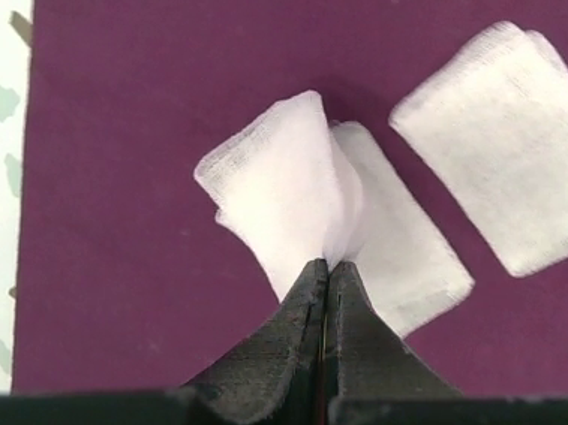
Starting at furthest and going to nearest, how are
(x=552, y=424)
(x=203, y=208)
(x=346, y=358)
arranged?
1. (x=203, y=208)
2. (x=346, y=358)
3. (x=552, y=424)

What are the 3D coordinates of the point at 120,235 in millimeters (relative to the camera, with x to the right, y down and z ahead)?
(-63, 9, 241)

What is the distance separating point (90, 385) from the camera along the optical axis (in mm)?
279

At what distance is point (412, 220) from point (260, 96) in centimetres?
6.5

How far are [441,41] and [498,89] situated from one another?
0.071 feet

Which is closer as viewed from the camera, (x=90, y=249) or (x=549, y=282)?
(x=549, y=282)

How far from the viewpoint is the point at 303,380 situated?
0.262 feet

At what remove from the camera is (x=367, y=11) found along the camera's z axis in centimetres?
16.9

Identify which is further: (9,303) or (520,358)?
(9,303)

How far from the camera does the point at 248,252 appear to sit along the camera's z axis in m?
0.218

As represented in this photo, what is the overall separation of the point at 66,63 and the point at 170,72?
0.044m

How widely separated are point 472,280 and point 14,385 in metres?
0.230

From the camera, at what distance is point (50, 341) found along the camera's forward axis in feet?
0.920

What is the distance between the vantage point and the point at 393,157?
0.182 metres

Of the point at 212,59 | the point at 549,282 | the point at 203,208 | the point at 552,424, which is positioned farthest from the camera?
the point at 203,208

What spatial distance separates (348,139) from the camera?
0.184m

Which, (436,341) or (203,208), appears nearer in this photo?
(436,341)

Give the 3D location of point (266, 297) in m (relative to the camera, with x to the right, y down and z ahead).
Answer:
(-0.006, 0.031, 0.222)

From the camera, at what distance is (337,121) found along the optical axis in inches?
7.30

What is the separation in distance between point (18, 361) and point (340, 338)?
0.244 m

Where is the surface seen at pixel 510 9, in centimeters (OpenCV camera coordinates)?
(6.3, -5.7, 15.2)

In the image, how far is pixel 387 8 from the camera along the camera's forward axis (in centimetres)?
16.7

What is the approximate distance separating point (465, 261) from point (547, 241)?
27mm
